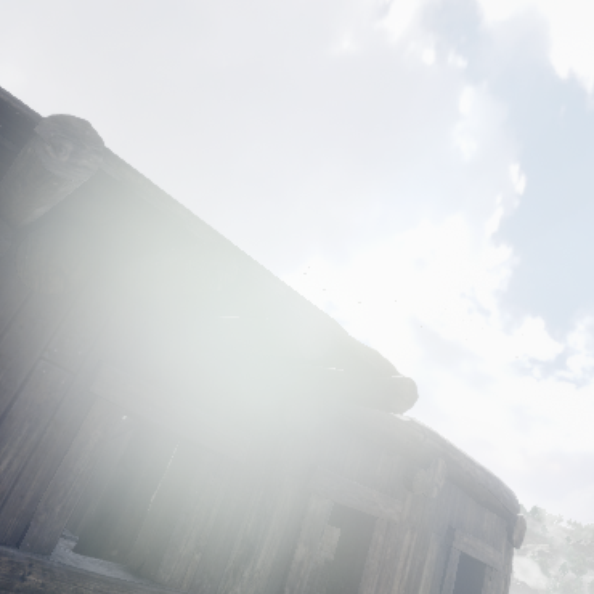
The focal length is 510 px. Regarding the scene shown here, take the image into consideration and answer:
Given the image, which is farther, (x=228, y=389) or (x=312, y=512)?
(x=312, y=512)

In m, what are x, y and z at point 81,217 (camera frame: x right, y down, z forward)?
(-1.22, -0.44, 3.04)

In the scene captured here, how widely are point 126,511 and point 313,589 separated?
30.4 meters

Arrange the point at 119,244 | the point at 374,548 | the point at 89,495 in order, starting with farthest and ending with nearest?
the point at 89,495, the point at 374,548, the point at 119,244

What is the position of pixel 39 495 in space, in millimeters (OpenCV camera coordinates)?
(-1484, 1163, 3078)

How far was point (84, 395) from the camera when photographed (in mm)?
3320

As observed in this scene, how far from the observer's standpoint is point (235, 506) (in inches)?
155

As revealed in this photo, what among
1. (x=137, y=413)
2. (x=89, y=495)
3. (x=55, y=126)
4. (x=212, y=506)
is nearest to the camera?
(x=55, y=126)

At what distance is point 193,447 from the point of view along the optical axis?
4.01 metres

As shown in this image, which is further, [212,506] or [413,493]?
[413,493]

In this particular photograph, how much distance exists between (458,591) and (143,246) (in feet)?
19.4

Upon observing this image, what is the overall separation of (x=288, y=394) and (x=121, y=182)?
252cm

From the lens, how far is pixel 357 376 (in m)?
3.46

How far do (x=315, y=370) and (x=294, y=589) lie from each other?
1898mm

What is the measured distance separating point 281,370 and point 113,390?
52.6 inches

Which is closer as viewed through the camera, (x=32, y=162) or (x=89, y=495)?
(x=32, y=162)

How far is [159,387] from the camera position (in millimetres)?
3677

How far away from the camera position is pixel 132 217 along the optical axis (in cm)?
264

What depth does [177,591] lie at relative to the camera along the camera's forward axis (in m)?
3.49

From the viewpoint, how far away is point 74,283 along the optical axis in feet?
10.8

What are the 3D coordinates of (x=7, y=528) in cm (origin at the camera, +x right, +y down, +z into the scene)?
(-160, 130, 295)

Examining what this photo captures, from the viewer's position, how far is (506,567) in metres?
6.57

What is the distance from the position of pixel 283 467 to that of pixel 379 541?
1.48 metres
